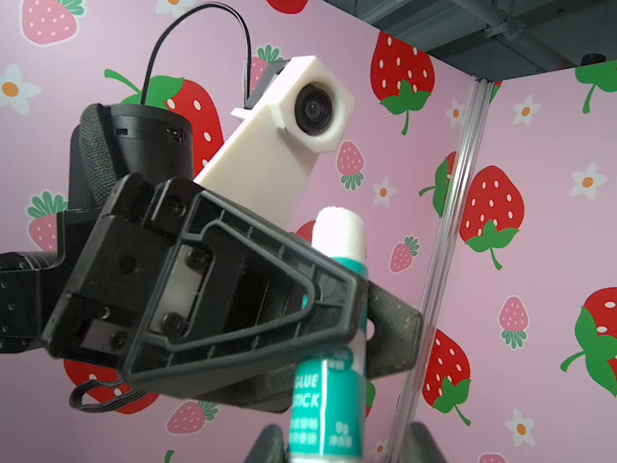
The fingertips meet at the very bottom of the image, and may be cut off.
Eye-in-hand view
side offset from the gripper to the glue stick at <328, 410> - 4 mm left
